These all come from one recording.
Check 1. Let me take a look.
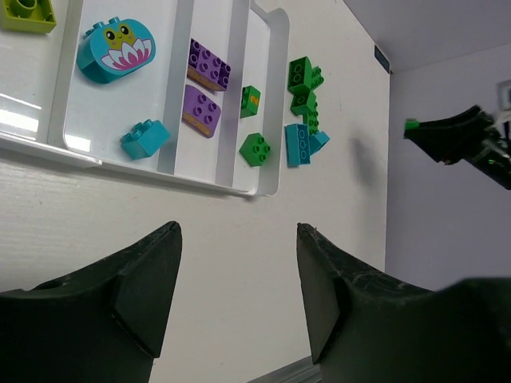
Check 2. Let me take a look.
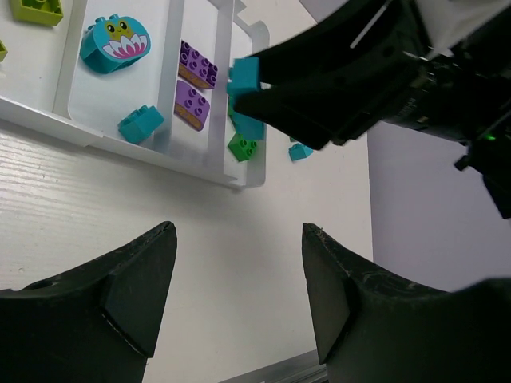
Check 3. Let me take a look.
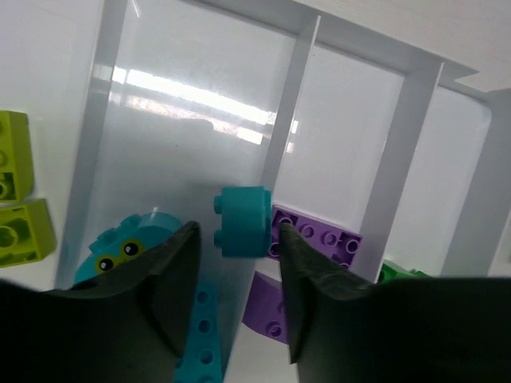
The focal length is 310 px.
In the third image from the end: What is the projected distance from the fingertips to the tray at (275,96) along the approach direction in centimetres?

31 cm

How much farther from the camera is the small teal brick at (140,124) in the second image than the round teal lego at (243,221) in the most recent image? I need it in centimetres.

17 cm

